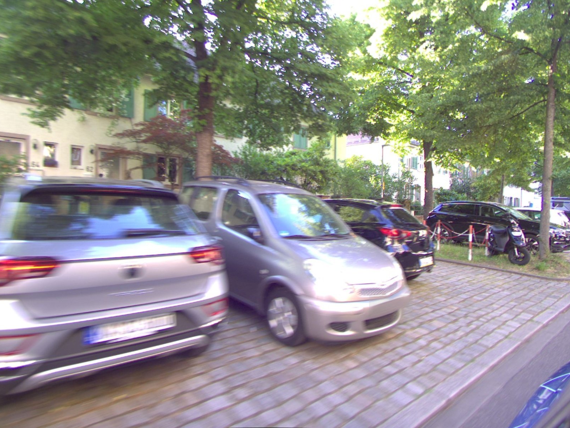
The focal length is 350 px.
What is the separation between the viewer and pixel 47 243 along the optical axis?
2.02 m

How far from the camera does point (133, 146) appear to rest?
15087 mm

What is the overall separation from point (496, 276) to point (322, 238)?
18.3 ft

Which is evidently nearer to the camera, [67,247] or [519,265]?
[67,247]

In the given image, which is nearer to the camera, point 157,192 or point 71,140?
point 157,192

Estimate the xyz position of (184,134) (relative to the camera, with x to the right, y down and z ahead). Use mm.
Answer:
(-3681, -2771, 12633)

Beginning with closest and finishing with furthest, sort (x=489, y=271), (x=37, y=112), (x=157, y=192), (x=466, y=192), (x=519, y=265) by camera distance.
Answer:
(x=157, y=192) → (x=489, y=271) → (x=519, y=265) → (x=37, y=112) → (x=466, y=192)

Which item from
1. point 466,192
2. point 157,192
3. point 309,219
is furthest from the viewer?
point 466,192

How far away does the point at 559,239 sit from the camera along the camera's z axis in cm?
1095

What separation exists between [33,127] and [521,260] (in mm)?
16071

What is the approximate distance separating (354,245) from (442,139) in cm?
990

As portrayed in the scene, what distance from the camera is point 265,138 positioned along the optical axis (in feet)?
43.8

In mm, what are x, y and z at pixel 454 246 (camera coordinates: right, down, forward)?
(5151, 967, 11066)

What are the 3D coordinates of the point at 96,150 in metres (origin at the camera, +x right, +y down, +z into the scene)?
(-7.74, -2.51, 14.07)

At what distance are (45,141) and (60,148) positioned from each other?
0.54 metres

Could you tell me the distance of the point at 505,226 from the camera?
9790mm

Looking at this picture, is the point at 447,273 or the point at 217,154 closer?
the point at 447,273

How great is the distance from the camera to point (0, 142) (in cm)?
1210

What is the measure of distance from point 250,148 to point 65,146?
23.7ft

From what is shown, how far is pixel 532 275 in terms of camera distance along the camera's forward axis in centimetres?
806

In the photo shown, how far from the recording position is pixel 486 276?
292 inches

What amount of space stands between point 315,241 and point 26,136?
13.5 m

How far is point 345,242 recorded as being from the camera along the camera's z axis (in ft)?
13.3
